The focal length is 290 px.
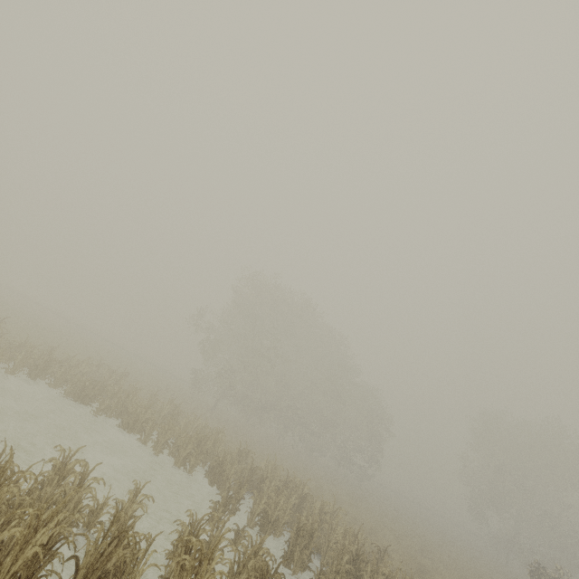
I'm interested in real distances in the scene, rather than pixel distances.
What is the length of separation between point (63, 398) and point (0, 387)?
2.65 metres

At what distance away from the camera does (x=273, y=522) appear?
1180cm

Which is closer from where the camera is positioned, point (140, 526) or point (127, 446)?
point (140, 526)

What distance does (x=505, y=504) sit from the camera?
3362 cm

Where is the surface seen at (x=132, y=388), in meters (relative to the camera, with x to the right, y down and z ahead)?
(-10.14, 6.40, 18.70)

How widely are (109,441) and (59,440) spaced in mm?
2521

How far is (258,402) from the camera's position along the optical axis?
31969 millimetres

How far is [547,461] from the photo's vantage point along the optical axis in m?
33.3

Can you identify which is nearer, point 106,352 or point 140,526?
point 140,526

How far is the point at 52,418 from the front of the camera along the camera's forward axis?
13531 millimetres

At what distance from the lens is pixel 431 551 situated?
22375mm

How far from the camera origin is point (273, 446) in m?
31.8

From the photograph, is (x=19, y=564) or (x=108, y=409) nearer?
(x=19, y=564)

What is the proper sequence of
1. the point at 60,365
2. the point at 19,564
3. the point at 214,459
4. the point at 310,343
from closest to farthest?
the point at 19,564 < the point at 214,459 < the point at 60,365 < the point at 310,343

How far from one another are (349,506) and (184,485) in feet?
52.5

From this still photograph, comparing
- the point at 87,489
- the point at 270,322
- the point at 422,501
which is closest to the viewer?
the point at 87,489
